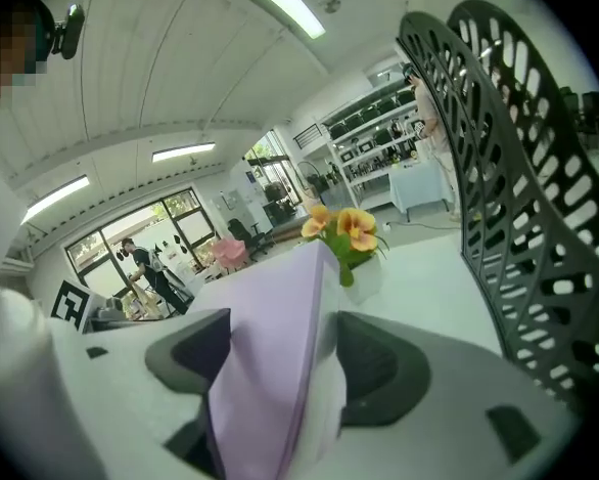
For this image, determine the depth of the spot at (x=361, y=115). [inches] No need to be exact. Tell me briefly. Looking through the camera, the spot at (x=361, y=115) is about 79 in away.
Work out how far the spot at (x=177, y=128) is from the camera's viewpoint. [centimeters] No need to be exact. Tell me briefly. The range from the camera to the spot at (x=177, y=128) is 163 cm.
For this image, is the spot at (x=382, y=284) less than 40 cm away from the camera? Yes
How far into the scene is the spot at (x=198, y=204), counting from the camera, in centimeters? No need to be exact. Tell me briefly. From the viewpoint of this photo, the spot at (x=198, y=204) is 382 cm away.
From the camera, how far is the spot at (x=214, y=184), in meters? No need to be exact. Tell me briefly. The spot at (x=214, y=184) appears at a camera distance of 3.97 m.
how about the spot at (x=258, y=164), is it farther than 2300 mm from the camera Yes
